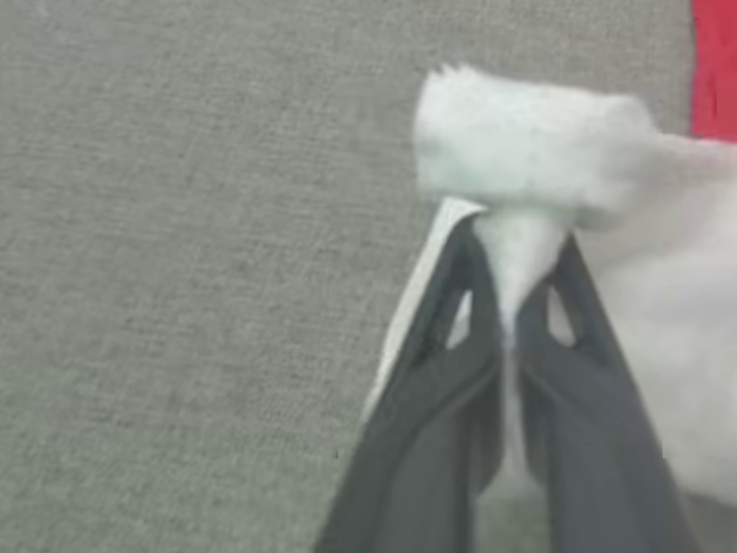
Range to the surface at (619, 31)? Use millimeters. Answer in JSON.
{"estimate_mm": 230}
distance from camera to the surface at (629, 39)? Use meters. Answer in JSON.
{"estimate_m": 0.23}
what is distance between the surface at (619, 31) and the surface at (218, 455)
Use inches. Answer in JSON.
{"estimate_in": 6}
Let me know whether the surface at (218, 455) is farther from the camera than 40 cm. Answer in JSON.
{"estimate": false}
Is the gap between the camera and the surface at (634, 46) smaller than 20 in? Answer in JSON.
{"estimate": true}
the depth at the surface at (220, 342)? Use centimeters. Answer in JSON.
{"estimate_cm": 19}
